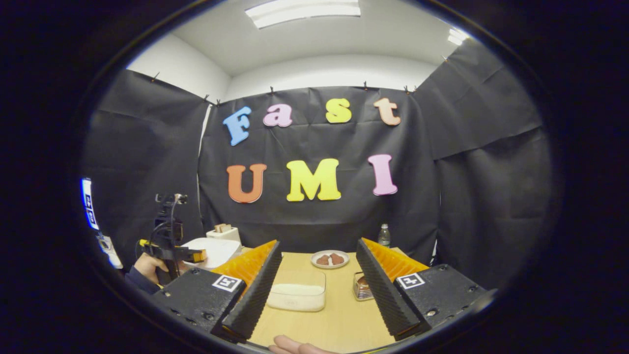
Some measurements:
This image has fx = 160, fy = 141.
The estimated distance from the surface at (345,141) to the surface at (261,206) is 30.4 inches.
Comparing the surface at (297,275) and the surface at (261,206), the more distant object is the surface at (261,206).
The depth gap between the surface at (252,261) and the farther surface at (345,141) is 38.0 inches.
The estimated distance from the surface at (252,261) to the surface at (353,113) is 48.4 inches.
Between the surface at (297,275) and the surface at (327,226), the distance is 18.2 inches.
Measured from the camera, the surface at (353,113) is 42.8 inches away.
